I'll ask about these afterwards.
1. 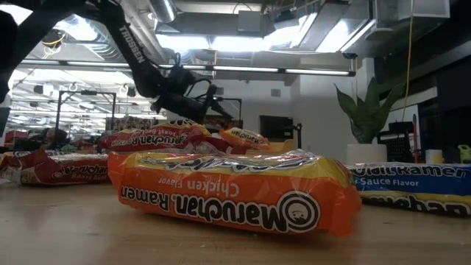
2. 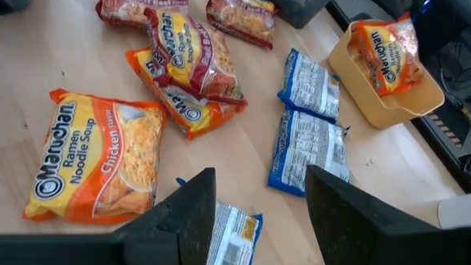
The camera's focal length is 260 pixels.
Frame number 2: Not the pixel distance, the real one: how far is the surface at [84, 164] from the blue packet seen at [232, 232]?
16.1 cm
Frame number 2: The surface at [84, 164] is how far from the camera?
Estimated at 24.8 cm.
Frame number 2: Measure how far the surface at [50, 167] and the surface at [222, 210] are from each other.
My estimate is 17.2 cm.
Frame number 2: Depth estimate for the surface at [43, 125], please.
28.0 cm from the camera.
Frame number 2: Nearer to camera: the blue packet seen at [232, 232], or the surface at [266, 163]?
That would be the blue packet seen at [232, 232].
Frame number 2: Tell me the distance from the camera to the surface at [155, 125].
About 29.4 cm.
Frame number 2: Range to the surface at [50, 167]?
Looks like 23.9 cm.
